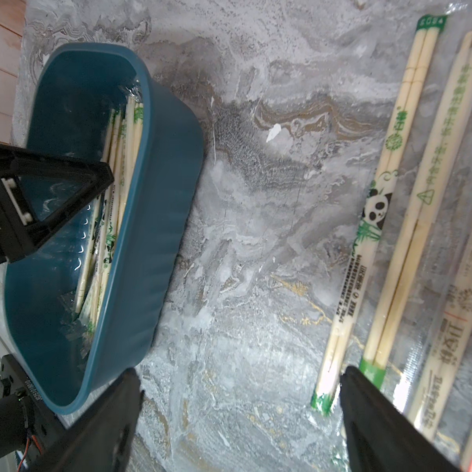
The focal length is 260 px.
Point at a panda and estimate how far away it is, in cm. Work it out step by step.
Pixel: (377, 203)
Opposite edges: (371, 223), (380, 194)
Size in pixels = sqrt((380 - 371)^2 + (223 - 194)^2) = 30 px
Physical size ≈ 1.5 cm
Depth = focal length * physical size / size in pixels = 260 * 1.5 / 30 = 13.0 cm
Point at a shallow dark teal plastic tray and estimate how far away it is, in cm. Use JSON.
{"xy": [88, 72], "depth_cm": 22.2}
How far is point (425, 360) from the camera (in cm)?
12.7
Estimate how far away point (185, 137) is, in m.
0.179
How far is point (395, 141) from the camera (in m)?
0.134
